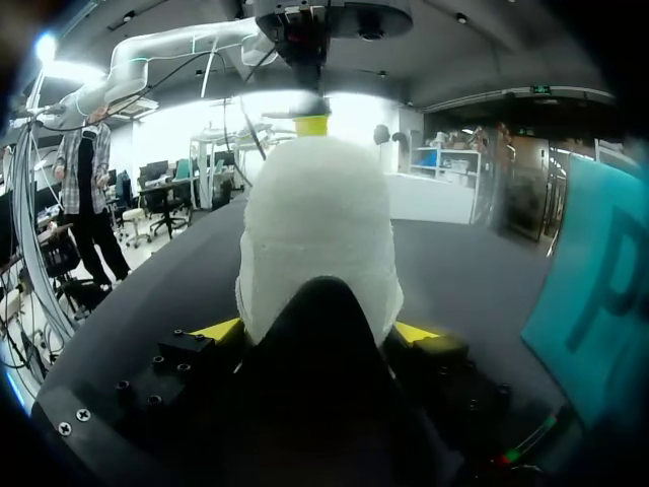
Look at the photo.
Relative to the camera, the surface at 456,189 sits at a depth of 0.4 m.
The surface at 500,222 appears at a camera distance of 2.6 m.
The surface at 200,204 lies at roughly 2.0 m from the camera.
Out of the surface at 498,229 and the shoe near 316,217, the one further from the camera is the surface at 498,229.
Comparing the surface at 477,201 and the surface at 340,99, the smaller distance from the camera belongs to the surface at 477,201.
